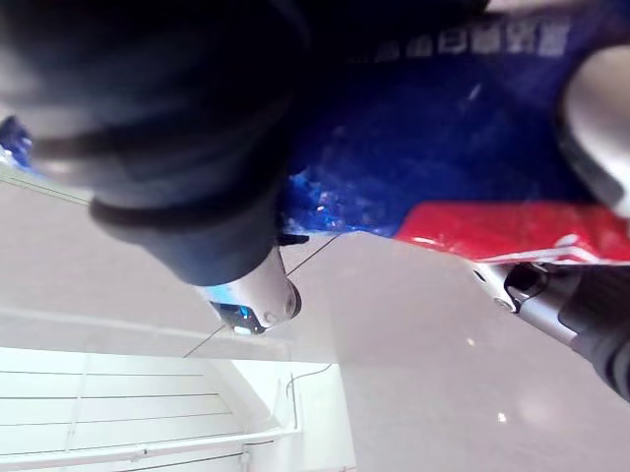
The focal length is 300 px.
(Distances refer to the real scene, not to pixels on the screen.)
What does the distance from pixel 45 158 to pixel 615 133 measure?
0.381 ft

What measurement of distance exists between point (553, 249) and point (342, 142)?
6.9 centimetres

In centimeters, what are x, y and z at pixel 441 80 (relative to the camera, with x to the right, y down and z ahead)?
(3.5, -4.3, 7.6)

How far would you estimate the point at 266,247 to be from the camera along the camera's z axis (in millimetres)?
109

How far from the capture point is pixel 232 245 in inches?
3.82

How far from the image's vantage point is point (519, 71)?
0.065 metres

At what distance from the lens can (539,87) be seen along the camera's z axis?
0.064 meters

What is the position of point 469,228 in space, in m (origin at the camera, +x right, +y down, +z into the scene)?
(0.049, -0.005, 0.089)

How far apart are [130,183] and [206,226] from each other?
0.021 meters

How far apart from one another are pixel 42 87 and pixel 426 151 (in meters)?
0.091

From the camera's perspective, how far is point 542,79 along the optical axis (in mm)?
62

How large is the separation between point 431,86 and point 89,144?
84mm

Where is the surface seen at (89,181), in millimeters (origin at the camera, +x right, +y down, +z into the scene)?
(-51, -15, 70)

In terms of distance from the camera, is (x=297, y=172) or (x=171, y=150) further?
(x=297, y=172)

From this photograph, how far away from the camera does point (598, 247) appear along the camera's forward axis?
7.9 centimetres

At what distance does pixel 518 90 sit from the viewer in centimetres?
6.8

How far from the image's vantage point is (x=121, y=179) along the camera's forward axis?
6.9 centimetres

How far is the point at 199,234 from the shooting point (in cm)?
8.4

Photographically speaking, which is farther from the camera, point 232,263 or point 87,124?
point 232,263

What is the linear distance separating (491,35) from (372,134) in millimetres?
35

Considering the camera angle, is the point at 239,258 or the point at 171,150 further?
the point at 239,258
